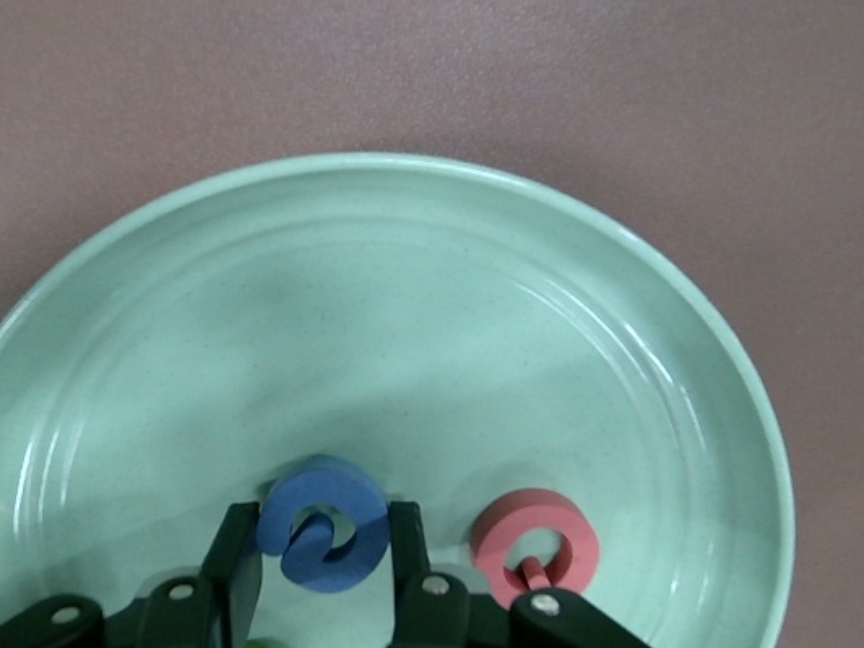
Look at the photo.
Would the blue letter located at (320, 523) go between two walls 5.5 centimeters apart? yep
